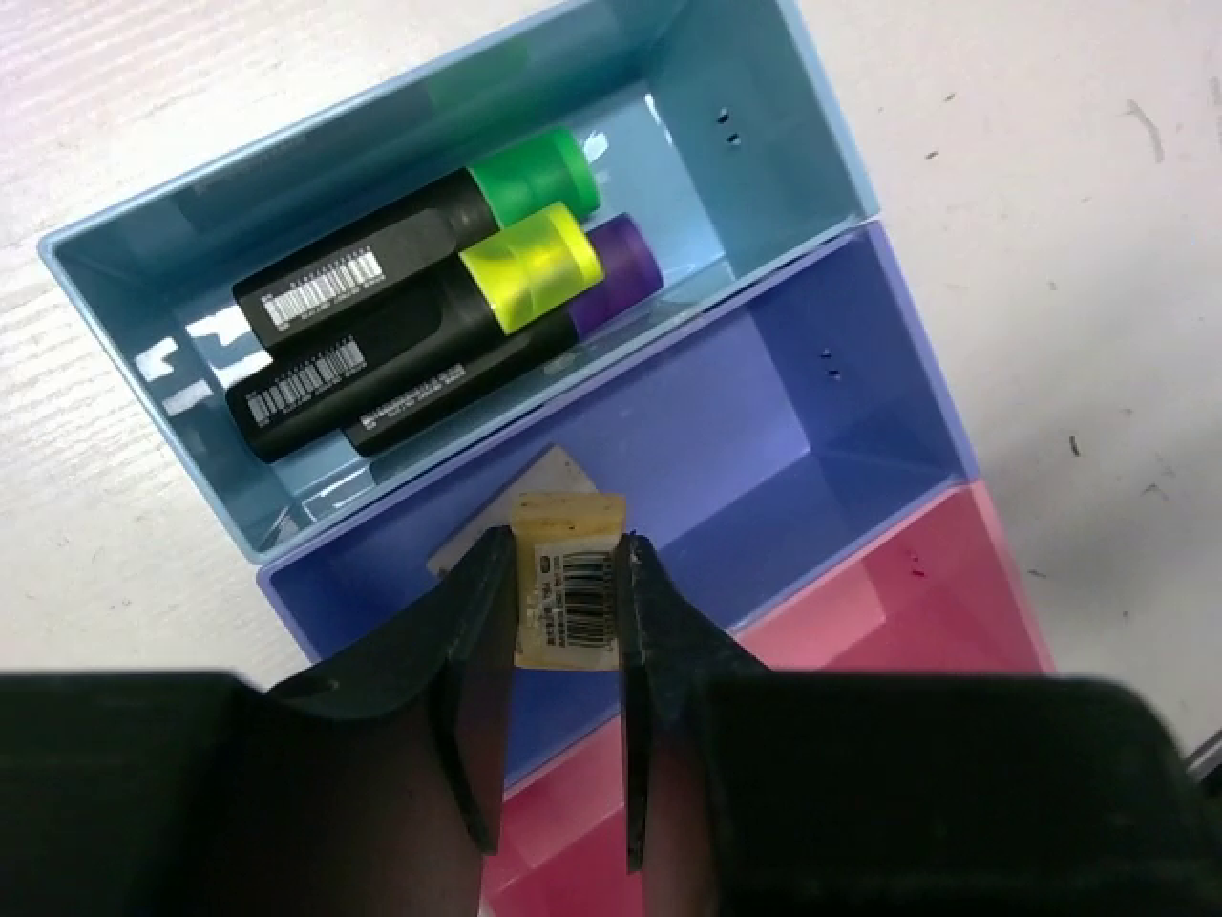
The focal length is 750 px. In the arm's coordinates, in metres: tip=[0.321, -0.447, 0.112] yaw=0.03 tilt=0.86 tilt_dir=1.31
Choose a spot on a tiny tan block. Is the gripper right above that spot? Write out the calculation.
Tiny tan block: pixel (568, 516)
Where the gripper would land: (569, 550)
Gap right in the picture ≈ -0.004 m
Gap up in the picture ≈ 0.008 m
Picture right, in the arm's axes = (cos(yaw), sin(yaw)) = (cos(0.03), sin(0.03)) = (1.000, 0.030)
Picture up, in the arm's axes = (-sin(yaw), cos(yaw)) = (-0.030, 1.000)
Move = gap right · picture right + gap up · picture up = -0.004 · (1.000, 0.030) + 0.008 · (-0.030, 1.000) = (-0.004, 0.008) m
Goal = tip + move = (0.321, -0.447) + (-0.004, 0.008) = (0.317, -0.439) m
Length of the move = √((-0.004)² + 0.008²) = 0.009 m
Lined up (within 0.02 m)? 0.009 < 0.02, so yes
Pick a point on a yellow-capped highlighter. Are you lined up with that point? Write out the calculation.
Yellow-capped highlighter: pixel (531, 264)
Where the gripper would land: (569, 550)
Gap right in the picture ≈ 0.006 m (as if seen from straight overhead; perspective puts the point's pixel left of the landing spot)
Gap up in the picture ≈ 0.067 m
Picture right, in the arm's axes = (cos(yaw), sin(yaw)) = (cos(0.03), sin(0.03)) = (1.000, 0.030)
Picture up, in the arm's axes = (-sin(yaw), cos(yaw)) = (-0.030, 1.000)
Move = gap right · picture right + gap up · picture up = 0.006 · (1.000, 0.030) + 0.067 · (-0.030, 1.000) = (0.004, 0.067) m
Goal = tip + move = (0.321, -0.447) + (0.004, 0.067) = (0.325, -0.380) m
Length of the move = √(0.004² + 0.067²) = 0.067 m
Lined up (within 0.02 m)? 0.067 ≥ 0.02, so no
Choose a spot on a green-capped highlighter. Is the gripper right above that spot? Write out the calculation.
Green-capped highlighter: pixel (535, 182)
Where the gripper would land: (569, 550)
Gap right in the picture ≈ 0.010 m (as if seen from straight overhead; perspective puts the point's pixel left of the landing spot)
Gap up in the picture ≈ 0.093 m
Picture right, in the arm's axes = (cos(yaw), sin(yaw)) = (cos(0.03), sin(0.03)) = (1.000, 0.030)
Picture up, in the arm's axes = (-sin(yaw), cos(yaw)) = (-0.030, 1.000)
Move = gap right · picture right + gap up · picture up = 0.010 · (1.000, 0.030) + 0.093 · (-0.030, 1.000) = (0.007, 0.093) m
Goal = tip + move = (0.321, -0.447) + (0.007, 0.093) = (0.328, -0.354) m
Length of the move = √(0.007² + 0.093²) = 0.093 m
Lined up (within 0.02 m)? 0.093 ≥ 0.02, so no
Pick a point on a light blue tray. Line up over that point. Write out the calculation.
Light blue tray: pixel (115, 316)
Where the gripper would land: (569, 550)
Gap right in the picture ≈ -0.087 m
Gap up in the picture ≈ 0.048 m
Picture right, in the arm's axes = (cos(yaw), sin(yaw)) = (cos(0.03), sin(0.03)) = (1.000, 0.030)
Picture up, in the arm's axes = (-sin(yaw), cos(yaw)) = (-0.030, 1.000)
Move = gap right · picture right + gap up · picture up = -0.087 · (1.000, 0.030) + 0.048 · (-0.030, 1.000) = (-0.088, 0.045) m
Goal = tip + move = (0.321, -0.447) + (-0.088, 0.045) = (0.233, -0.402) m
Length of the move = √((-0.088)² + 0.045²) = 0.099 m
Lined up to begin with (within 0.02 m)? 0.099 ≥ 0.02, so no
